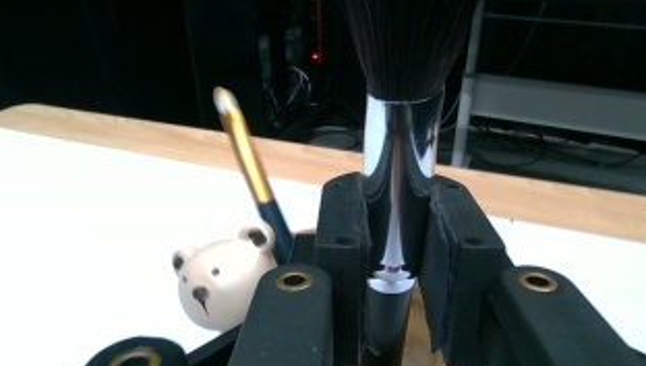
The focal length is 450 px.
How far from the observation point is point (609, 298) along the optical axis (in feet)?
0.754

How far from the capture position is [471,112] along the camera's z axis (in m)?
1.567

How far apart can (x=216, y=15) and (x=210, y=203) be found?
1.173 m

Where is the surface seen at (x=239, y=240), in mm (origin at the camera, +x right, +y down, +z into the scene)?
(-22, 16, 122)

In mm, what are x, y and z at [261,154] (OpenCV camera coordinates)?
(-56, -27, 426)

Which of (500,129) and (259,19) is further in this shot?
(500,129)

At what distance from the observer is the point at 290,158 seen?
41.9cm

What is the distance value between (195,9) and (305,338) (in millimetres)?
1406

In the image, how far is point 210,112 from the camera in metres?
1.467

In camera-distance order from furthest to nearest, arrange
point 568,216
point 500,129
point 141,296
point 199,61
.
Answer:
1. point 500,129
2. point 199,61
3. point 568,216
4. point 141,296

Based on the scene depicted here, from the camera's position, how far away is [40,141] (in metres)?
0.443

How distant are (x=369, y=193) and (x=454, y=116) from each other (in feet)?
5.610

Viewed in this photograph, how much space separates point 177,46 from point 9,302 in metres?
1.219

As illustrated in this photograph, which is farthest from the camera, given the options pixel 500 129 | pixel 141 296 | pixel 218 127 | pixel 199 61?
pixel 500 129

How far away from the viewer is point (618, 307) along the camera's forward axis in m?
0.224

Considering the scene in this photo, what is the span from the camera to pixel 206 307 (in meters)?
0.115

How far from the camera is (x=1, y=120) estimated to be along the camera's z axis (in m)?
0.533

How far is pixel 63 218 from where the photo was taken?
12.94 inches

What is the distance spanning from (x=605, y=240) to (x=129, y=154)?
15.05 inches

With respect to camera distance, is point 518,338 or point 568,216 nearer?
point 518,338

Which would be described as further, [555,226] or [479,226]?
[555,226]

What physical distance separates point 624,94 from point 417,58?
5.187 ft

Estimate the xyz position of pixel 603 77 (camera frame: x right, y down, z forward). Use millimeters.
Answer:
(887, -334, 1372)
